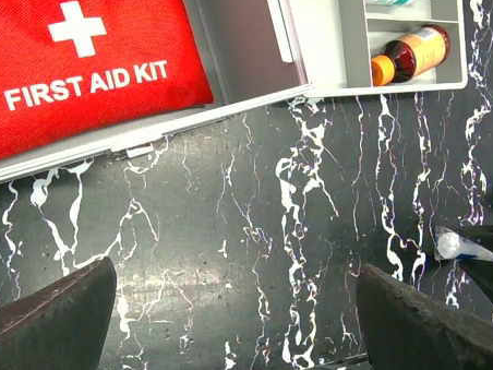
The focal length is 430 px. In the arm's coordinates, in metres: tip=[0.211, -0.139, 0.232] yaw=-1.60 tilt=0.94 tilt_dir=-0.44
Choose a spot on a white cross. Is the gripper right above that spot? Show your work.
White cross: at (77, 28)
Spot straight below the gripper: (105, 231)
Error right in the image ≈ -0.026 m
Error up in the image ≈ 0.140 m
Image right, in the arm's axes = (cos(yaw), sin(yaw)) = (cos(-1.60), sin(-1.60)) = (-0.029, -1.000)
Image up, in the arm's axes = (-sin(yaw), cos(yaw)) = (1.000, -0.029)
Move = error right * image right + error up * image up = -0.026 * (-0.029, -1.000) + 0.140 * (1.000, -0.029) = (0.141, 0.022) m
New position = tip + move = (0.211, -0.139) + (0.141, 0.022) = (0.352, -0.117) m
Distance to move = sqrt(0.141^2 + 0.022^2) = 0.143 m
Lined up (within 0.02 m)? 0.143 >= 0.02, so no
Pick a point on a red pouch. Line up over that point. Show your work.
Red pouch: at (41, 48)
Spot straight below the gripper: (105, 231)
Error right in the image ≈ -0.048 m
Error up in the image ≈ 0.123 m
Image right, in the arm's axes = (cos(yaw), sin(yaw)) = (cos(-1.60), sin(-1.60)) = (-0.029, -1.000)
Image up, in the arm's axes = (-sin(yaw), cos(yaw)) = (1.000, -0.029)
Move = error right * image right + error up * image up = -0.048 * (-0.029, -1.000) + 0.123 * (1.000, -0.029) = (0.124, 0.044) m
New position = tip + move = (0.211, -0.139) + (0.124, 0.044) = (0.335, -0.095) m
Distance to move = sqrt(0.124^2 + 0.044^2) = 0.132 m
Lined up before moving (within 0.02 m)? 0.132 >= 0.02, so no
